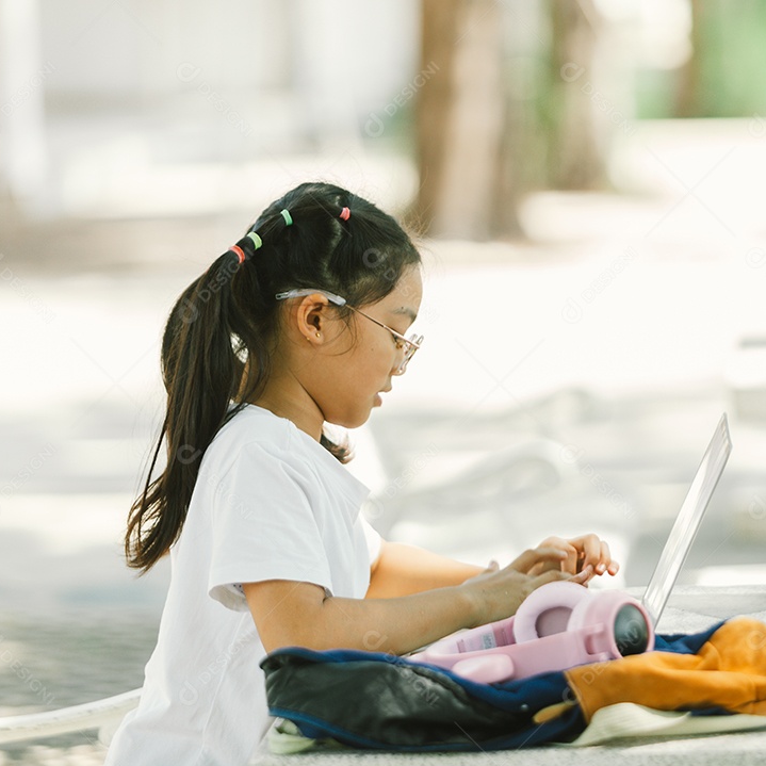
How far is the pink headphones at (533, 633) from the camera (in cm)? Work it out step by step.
Endpoints: (409, 658), (645, 607)
Physical size ≈ 23.6 cm
Size in the image = √((645 − 409)² + (658 − 607)²) = 241 px
Focal length ≈ 2950 px
Depth = focal length × physical size ÷ size in the image = 2950 × 23.6 ÷ 241 = 288.9 cm
